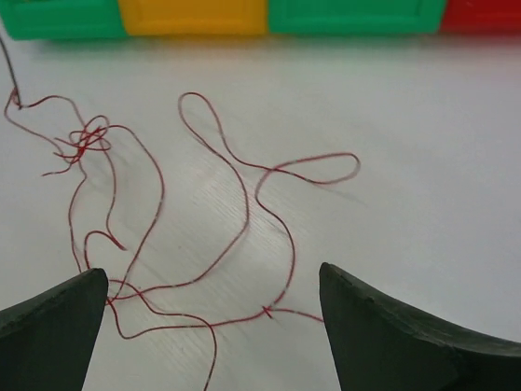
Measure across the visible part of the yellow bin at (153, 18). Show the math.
Physical size ≈ 11.9 cm
Edge pixels: (122, 17), (267, 17)
Size in the image = 267 - 122 = 145 px
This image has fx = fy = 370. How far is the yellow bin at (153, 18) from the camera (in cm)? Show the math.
Depth = focal length · physical size / size in the image = 370 · 11.9 / 145 = 30.4 cm
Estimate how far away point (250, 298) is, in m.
0.269
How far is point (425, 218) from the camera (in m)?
0.253
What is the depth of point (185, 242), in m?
0.289
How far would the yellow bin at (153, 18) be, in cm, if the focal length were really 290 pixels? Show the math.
Depth = focal length · physical size / size in the image = 290 · 11.9 / 145 = 23.8 cm
